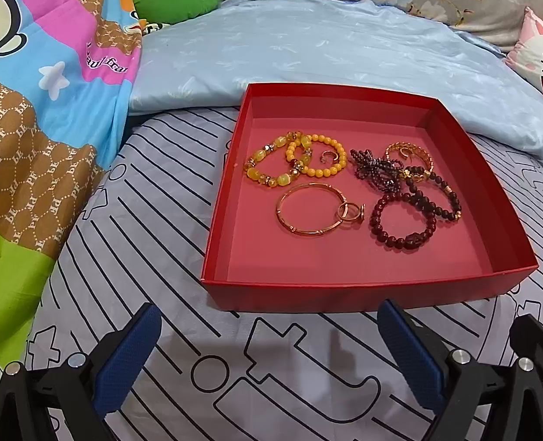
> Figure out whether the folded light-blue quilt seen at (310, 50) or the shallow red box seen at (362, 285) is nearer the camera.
the shallow red box
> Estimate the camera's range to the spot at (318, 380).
14.5 cm
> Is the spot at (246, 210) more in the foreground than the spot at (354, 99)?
yes
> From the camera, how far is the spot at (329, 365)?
15.0 cm
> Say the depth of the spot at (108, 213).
22.9 cm
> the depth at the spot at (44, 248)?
19.9 cm
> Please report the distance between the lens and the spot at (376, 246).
20.0 cm
